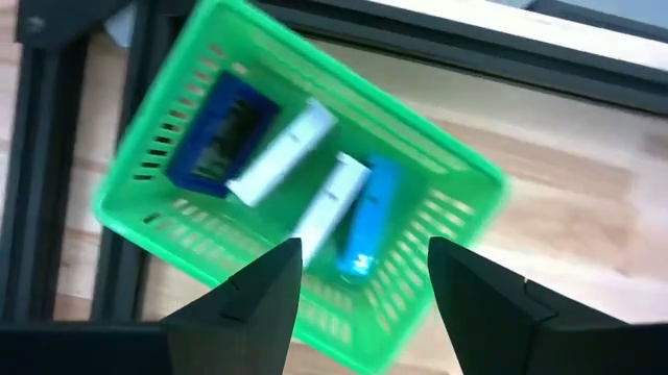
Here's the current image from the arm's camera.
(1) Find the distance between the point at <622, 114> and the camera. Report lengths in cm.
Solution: Approx. 19.5 centimetres.
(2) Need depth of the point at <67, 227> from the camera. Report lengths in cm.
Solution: Approx. 20.4 centimetres.
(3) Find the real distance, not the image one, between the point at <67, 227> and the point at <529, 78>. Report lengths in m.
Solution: Approx. 0.282 metres.
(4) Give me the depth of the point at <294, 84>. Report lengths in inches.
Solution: Approx. 7.4 inches.
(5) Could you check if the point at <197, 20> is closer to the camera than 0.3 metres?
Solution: Yes.
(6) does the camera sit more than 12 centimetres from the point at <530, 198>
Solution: Yes.
